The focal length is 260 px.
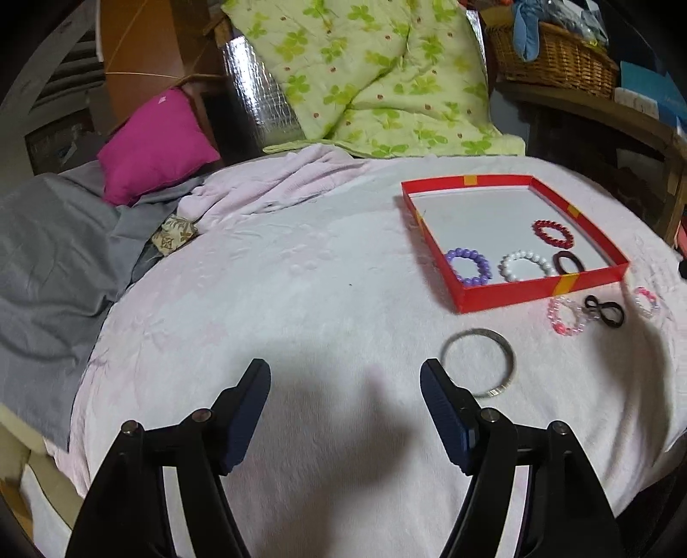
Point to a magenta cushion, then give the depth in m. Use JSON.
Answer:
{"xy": [157, 146], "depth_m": 0.528}

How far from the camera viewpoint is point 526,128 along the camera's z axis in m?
0.781

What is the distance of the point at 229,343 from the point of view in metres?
0.255

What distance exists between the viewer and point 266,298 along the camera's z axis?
29.5 centimetres

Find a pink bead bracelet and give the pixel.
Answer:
[567,316]

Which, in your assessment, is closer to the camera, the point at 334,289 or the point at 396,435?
the point at 396,435

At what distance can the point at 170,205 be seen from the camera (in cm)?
55.6

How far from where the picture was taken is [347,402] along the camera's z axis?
0.190 m

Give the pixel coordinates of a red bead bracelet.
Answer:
[554, 233]

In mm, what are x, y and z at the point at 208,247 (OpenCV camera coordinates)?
(-256, -90, 448)

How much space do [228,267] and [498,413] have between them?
0.379 m

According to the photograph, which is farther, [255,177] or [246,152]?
[246,152]

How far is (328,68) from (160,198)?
2.248ft

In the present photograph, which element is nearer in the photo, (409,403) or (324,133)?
(409,403)

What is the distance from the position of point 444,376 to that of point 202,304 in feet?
1.036

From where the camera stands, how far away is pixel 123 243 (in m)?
0.449

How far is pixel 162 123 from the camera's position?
52.2 cm

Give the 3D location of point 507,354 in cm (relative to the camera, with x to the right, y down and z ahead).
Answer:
(13.6, 4.9, 18.3)

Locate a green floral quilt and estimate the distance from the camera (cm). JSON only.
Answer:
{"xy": [369, 73], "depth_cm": 65.1}

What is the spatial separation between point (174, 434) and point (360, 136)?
0.876m

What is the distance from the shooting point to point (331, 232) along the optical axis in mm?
374

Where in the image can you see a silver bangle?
[478, 364]

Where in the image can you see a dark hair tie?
(569, 263)
